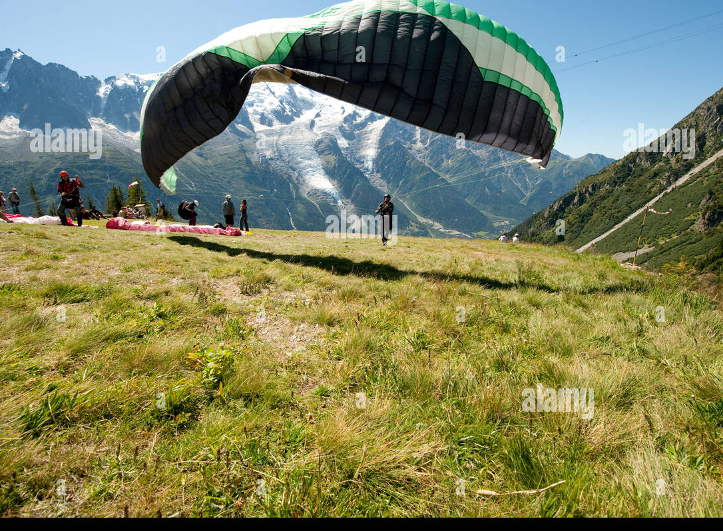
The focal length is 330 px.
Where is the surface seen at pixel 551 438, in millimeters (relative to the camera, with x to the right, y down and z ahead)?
(1466, 1333, 2542)

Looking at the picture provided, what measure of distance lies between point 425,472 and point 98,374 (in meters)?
2.98

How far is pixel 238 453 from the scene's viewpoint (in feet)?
7.44

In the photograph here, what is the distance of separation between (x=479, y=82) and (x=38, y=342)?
1183 cm

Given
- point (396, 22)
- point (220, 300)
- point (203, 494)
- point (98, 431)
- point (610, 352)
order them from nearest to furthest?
point (203, 494)
point (98, 431)
point (610, 352)
point (220, 300)
point (396, 22)

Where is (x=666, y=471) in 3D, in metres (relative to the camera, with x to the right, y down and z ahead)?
(2.01, 1.35, 2.18)

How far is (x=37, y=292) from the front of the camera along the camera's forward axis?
505 centimetres

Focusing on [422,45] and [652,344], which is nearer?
[652,344]

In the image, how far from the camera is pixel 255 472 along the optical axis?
2137 mm

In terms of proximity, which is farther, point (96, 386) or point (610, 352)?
point (610, 352)

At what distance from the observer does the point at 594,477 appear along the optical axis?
2182 mm

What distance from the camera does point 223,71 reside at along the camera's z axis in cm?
1103

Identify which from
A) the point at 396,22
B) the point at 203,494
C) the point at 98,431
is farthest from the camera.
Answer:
the point at 396,22

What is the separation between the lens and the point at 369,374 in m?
3.51

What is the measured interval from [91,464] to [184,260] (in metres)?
7.58

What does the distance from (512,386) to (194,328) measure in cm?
393

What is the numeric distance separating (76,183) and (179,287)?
14.4 metres

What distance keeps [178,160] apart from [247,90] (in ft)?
18.8

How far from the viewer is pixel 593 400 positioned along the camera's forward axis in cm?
307

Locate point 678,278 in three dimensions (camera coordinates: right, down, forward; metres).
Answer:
(10.13, 0.40, 10.45)

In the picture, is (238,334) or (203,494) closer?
(203,494)

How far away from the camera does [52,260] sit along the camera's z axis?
7.56 metres
